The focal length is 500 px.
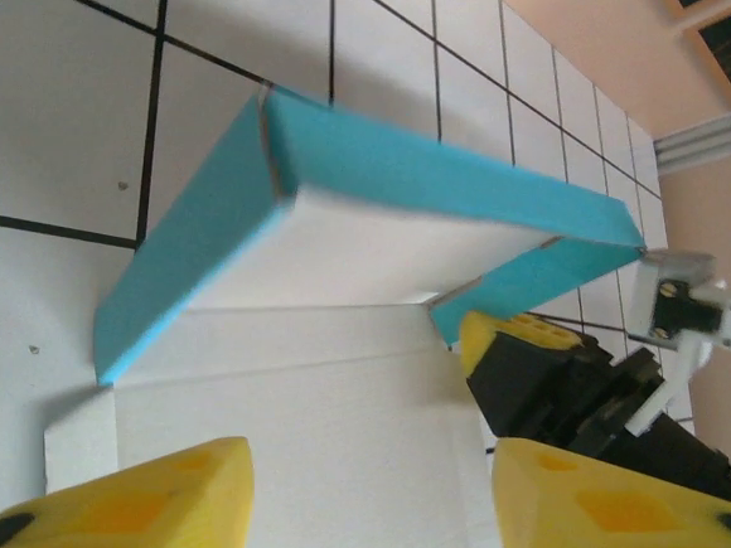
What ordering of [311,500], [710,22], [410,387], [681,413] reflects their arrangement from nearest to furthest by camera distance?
[311,500]
[410,387]
[710,22]
[681,413]

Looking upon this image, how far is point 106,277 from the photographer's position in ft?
0.632

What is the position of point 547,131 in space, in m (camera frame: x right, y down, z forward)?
(0.177, -0.139, 0.486)

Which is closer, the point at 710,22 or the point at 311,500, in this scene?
the point at 311,500

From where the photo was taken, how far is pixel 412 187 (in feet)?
0.416

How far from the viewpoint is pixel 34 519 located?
0.062 m

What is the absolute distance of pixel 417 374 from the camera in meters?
0.302

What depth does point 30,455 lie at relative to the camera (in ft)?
0.545

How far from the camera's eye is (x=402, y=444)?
0.283 meters

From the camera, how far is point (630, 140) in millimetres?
657

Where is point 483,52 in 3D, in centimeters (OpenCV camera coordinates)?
(10.1, -18.9, 42.6)

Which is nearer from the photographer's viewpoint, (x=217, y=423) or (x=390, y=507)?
(x=217, y=423)

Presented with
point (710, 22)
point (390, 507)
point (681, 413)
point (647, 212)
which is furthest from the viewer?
point (647, 212)

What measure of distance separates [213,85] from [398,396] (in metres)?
0.193

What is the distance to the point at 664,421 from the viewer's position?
0.755 ft

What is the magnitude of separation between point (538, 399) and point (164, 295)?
191 millimetres

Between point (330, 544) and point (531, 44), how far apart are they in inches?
18.80

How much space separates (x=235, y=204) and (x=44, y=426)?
0.122m

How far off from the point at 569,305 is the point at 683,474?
253 mm

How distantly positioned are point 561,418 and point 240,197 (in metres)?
0.201

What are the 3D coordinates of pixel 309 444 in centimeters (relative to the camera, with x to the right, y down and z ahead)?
(-2.7, 8.3, 24.1)

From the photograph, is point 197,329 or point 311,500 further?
point 311,500

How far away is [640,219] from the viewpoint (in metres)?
0.630
